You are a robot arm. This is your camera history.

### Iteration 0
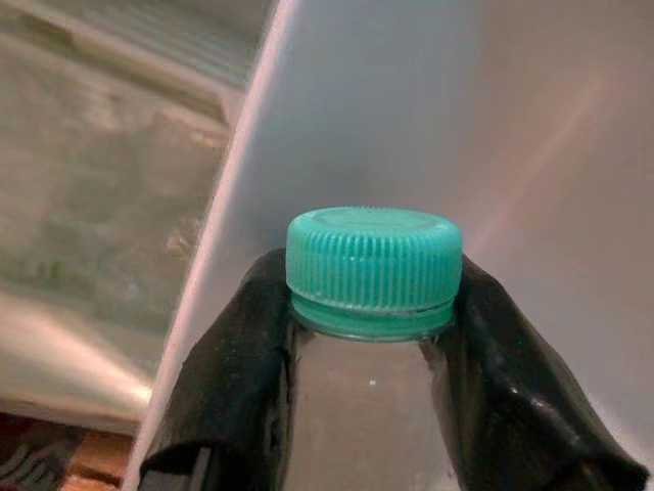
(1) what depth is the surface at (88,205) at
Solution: 318 mm, roughly.
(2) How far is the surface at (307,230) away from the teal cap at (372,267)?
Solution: It comes to 13 mm.
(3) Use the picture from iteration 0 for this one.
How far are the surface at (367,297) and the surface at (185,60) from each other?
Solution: I'd say 245 mm.

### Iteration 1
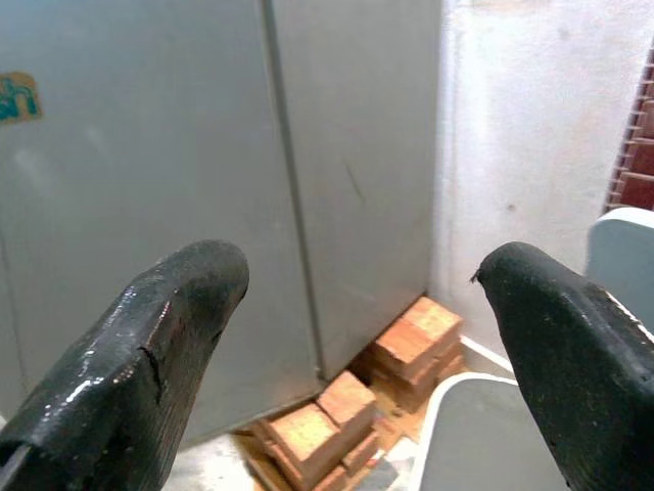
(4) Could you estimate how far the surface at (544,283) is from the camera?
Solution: The surface at (544,283) sits about 77 mm away.
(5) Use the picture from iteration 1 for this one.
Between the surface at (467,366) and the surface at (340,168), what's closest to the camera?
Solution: The surface at (340,168) is closer to the camera.
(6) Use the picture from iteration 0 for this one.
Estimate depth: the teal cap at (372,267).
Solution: It's about 64 mm away.
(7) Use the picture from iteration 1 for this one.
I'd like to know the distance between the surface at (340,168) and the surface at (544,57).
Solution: They're about 349 mm apart.
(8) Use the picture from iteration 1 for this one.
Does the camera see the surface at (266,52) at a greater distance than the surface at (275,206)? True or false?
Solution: False
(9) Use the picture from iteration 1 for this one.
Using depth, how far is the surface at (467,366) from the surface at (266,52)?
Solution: Somewhere around 852 mm.
